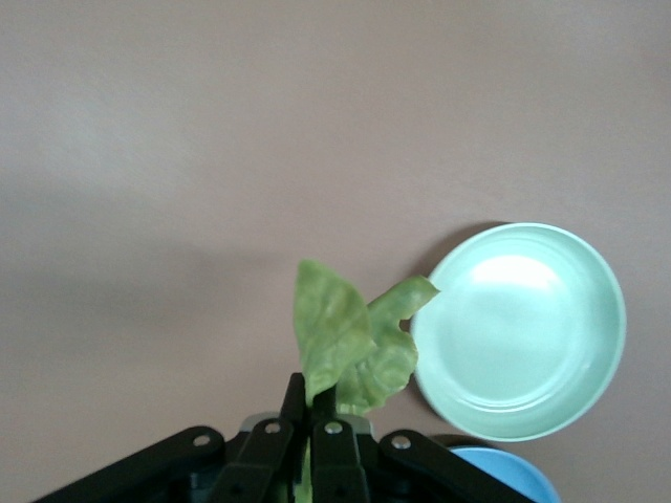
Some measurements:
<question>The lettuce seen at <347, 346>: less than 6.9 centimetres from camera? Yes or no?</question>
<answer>No</answer>
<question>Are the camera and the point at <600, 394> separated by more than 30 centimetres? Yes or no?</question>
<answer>Yes</answer>
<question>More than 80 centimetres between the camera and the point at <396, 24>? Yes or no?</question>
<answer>No</answer>
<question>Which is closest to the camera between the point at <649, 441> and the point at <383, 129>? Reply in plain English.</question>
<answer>The point at <383, 129> is closer.</answer>
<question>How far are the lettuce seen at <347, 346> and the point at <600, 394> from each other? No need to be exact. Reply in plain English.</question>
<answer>About 35 centimetres, straight-line.</answer>
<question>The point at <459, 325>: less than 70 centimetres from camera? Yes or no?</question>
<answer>Yes</answer>
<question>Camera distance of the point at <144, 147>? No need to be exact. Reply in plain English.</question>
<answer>It's roughly 34 centimetres from the lens.</answer>
